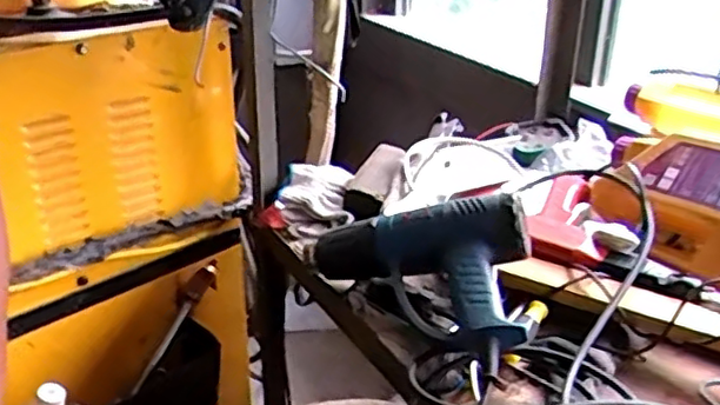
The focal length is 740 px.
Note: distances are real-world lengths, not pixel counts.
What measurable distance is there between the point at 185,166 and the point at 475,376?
2.021ft

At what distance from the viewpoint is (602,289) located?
2.429 ft

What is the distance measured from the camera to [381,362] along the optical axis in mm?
718

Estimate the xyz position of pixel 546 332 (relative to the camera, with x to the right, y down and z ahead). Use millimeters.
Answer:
(187, 130, 740)

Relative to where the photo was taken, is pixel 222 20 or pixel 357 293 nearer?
pixel 357 293

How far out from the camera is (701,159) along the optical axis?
2.678 ft

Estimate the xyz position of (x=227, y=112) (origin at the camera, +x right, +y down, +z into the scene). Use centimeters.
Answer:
(-19.0, -12.9, 106.2)

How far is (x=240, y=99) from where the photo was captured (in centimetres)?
97.5

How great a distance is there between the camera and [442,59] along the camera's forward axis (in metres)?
1.510

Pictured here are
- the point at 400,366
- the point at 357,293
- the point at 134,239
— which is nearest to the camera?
the point at 400,366

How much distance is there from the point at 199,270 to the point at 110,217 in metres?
0.170

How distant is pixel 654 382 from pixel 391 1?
1.284 meters

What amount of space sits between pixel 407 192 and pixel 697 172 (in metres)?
0.338

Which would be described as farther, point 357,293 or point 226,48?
point 226,48

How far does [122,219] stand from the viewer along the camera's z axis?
917 mm

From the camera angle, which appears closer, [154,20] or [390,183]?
[154,20]

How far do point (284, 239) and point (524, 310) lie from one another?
0.332 metres

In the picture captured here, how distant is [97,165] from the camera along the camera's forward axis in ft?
2.977

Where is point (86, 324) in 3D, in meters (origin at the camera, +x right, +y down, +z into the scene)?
(-0.363, 0.161, 0.980)

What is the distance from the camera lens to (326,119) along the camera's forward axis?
100.4cm

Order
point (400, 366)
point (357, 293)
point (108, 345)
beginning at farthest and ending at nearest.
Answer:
point (108, 345)
point (357, 293)
point (400, 366)

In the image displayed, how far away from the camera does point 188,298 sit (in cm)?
103.5

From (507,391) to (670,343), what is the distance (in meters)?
0.170
